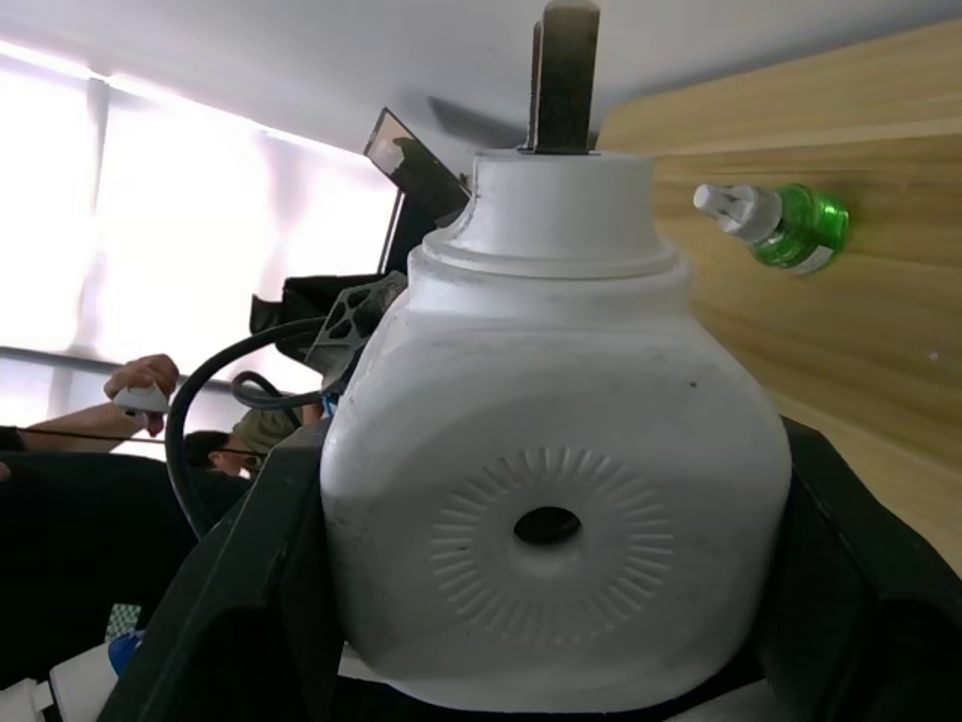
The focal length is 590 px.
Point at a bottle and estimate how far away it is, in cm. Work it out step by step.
Location: (792, 226)
Edges: (721, 228), (846, 230)
Apparent size = √((846 - 721)² + (230 - 228)²) = 125 px
Real size ≈ 6.4 cm
Depth = focal length × real size / apparent size = 590 × 6.4 / 125 = 30.2 cm
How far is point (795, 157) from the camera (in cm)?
34.4
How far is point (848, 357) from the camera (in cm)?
28.6
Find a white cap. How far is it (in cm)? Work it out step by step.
Location: (746, 211)
Edges: (693, 198), (779, 221)
Apparent size = √((779 - 693)² + (221 - 198)²) = 89 px
Real size ≈ 4.5 cm
Depth = focal length × real size / apparent size = 590 × 4.5 / 89 = 29.8 cm
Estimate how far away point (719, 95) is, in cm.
42.0
